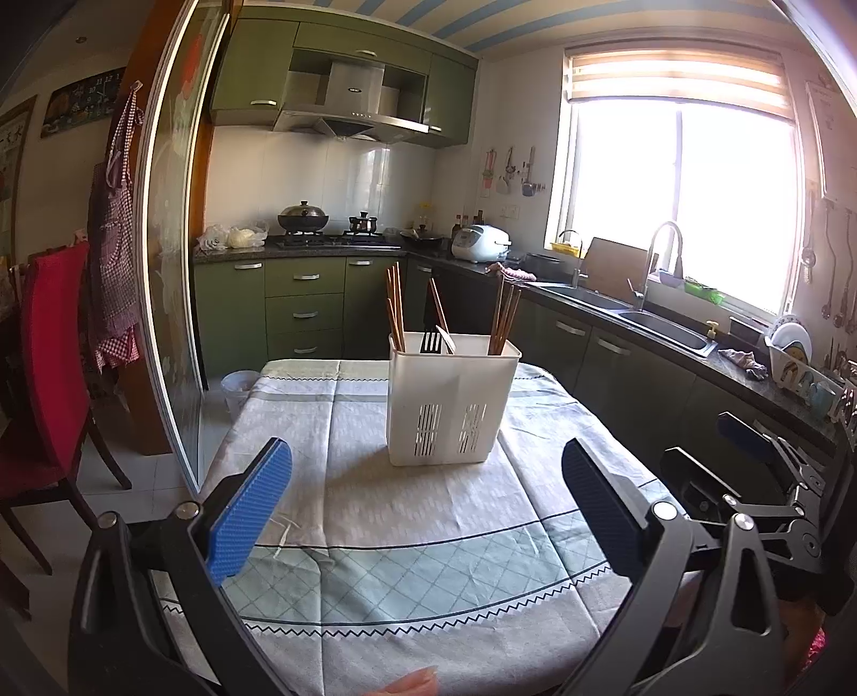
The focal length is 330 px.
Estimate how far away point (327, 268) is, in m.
1.761
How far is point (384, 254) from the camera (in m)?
1.899
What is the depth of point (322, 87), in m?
1.623
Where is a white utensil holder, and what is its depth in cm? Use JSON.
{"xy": [444, 402], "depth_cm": 36.1}
